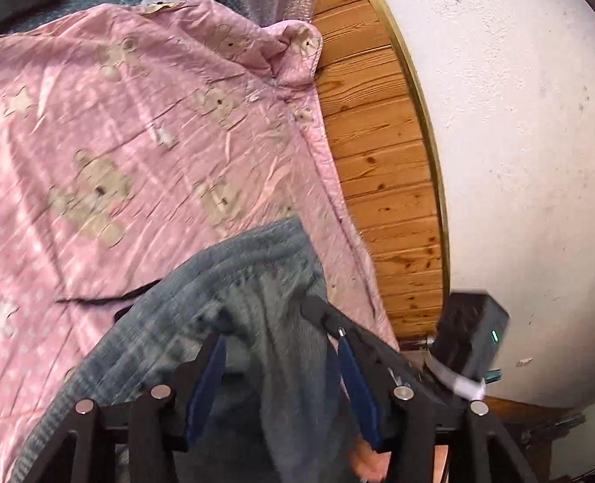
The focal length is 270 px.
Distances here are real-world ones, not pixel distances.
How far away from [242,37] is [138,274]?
1.007ft

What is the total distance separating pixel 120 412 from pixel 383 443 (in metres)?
0.08

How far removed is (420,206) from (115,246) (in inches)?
21.76

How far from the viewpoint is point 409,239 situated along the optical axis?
611 mm

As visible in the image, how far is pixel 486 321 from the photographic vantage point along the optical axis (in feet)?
0.46

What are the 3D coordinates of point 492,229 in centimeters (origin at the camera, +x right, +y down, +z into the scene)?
(47.3, -4.1, 53.2)

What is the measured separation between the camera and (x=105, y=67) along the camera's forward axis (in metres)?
0.14

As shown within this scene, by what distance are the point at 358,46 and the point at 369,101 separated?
0.10 metres

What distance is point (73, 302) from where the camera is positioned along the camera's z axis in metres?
0.11

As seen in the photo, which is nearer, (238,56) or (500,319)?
(500,319)

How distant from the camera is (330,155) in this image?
460 millimetres

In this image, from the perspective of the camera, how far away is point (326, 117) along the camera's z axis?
0.45 meters

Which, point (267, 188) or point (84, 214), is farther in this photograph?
point (267, 188)

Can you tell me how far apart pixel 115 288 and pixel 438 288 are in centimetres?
77.9

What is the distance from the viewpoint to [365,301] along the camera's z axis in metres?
0.65

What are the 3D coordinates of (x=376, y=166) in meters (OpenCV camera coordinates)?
(0.156, -0.149, 0.501)

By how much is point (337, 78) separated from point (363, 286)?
47.0 cm

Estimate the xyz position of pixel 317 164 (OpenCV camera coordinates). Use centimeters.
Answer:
(3.7, -14.1, 48.4)

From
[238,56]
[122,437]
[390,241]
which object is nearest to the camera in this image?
[122,437]

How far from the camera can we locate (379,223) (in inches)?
23.47

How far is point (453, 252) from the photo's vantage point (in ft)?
2.00

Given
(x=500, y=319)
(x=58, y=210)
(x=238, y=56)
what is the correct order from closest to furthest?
(x=58, y=210) → (x=500, y=319) → (x=238, y=56)

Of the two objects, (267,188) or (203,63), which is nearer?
(203,63)
